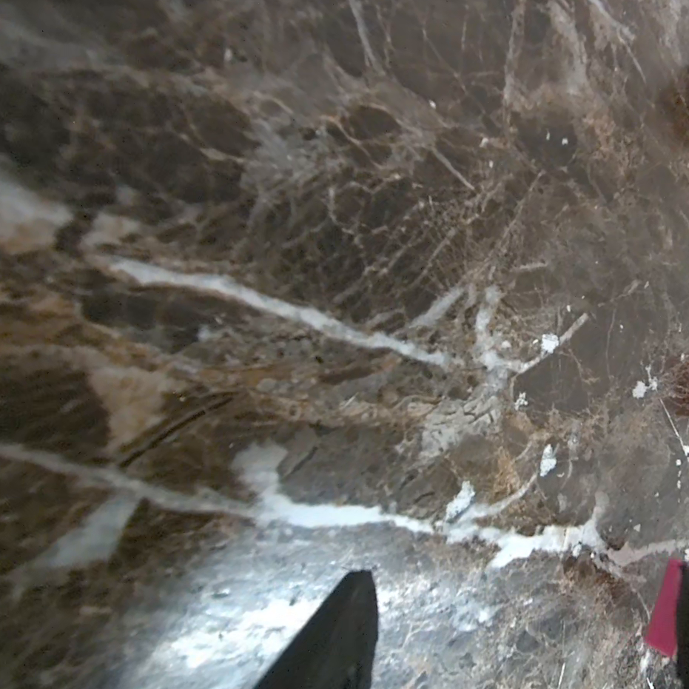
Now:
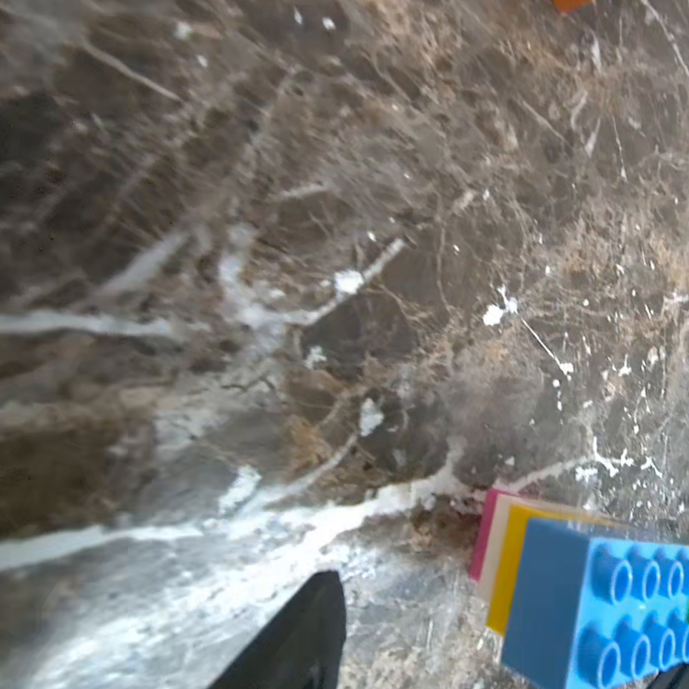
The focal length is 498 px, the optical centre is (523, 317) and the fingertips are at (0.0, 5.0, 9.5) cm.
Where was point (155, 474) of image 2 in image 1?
[415, 474]
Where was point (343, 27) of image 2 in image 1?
[573, 144]
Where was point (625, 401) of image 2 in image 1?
out of view
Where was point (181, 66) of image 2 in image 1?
[479, 167]
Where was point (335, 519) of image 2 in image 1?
[514, 546]
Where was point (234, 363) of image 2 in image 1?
[473, 395]
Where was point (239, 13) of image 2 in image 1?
[515, 131]
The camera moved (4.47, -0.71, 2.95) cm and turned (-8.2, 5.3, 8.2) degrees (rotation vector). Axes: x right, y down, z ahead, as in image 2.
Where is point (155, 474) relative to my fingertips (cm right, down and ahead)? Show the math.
Match in image 1: (415, 474)
Lens distortion: small
With the camera's turn undone = (415, 474) rotated by (8.2, -5.3, -8.2) degrees = (389, 418)
Disparity in x = 389 − 155 = 234 px
Pixels from centre = 389 − 523 = -134 px
Depth = (focal length × move right − pixels from centre × move ahead) / disparity = (498 × 4.47 − (-134) × 2.95) / 234 = (2226.06 − (-395.3)) / 234 = 2621.36 / 234 = 11.2 cm
Right of the camera ≈ -8.3 cm
Down from the camera ≈ 3.3 cm
Offset = (right, down, depth) − fingertips = (-8.3, 3.3, 11.2) − (0.0, 5.0, 9.5) = (-8.3, -1.7, 1.7) cm
Between the fingers? no
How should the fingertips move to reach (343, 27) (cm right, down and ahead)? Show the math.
Match in image 1: (573, 144)
Lens distortion: small
With the camera's turn undone = (573, 144) rotated by (8.2, -5.3, -8.2) degrees = (497, 58)
Disparity in x = 497 − 343 = 154 px
Pixels from centre = 497 − 523 = -26 px
Depth = (focal length × move right − pixels from centre × move ahead) / disparity = (498 × 4.47 − (-26) × 2.95) / 154 = (2226.06 − (-76.7)) / 154 = 2302.76 / 154 = 15.0 cm
Right of the camera ≈ -5.4 cm
Down from the camera ≈ -8.2 cm
Offset = (right, down, depth) − fingertips = (-5.4, -8.2, 15.0) − (0.0, 5.0, 9.5) = (-5.4, -13.2, 5.5) cm
Between the fingers? no
